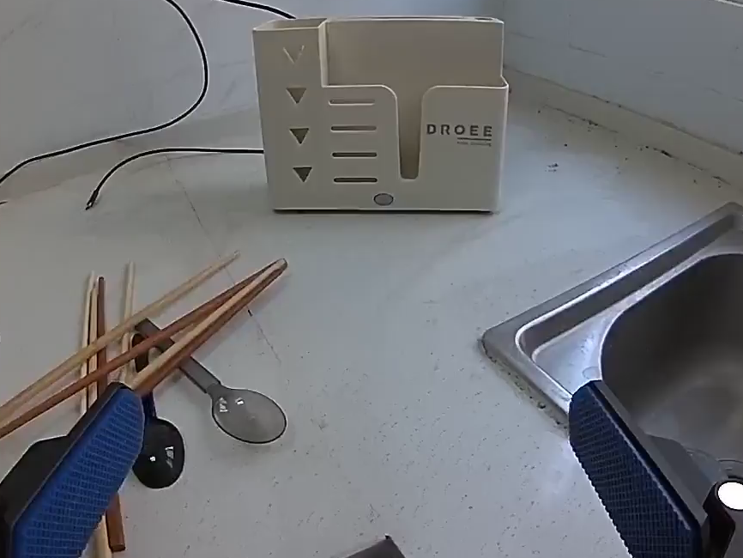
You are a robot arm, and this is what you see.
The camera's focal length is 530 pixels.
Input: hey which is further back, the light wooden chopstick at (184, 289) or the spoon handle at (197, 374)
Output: light wooden chopstick
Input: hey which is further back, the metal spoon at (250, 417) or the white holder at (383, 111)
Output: white holder
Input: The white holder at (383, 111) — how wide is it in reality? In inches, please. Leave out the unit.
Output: 8.1
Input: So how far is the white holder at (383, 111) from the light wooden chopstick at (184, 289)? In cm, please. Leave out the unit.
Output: 21.4
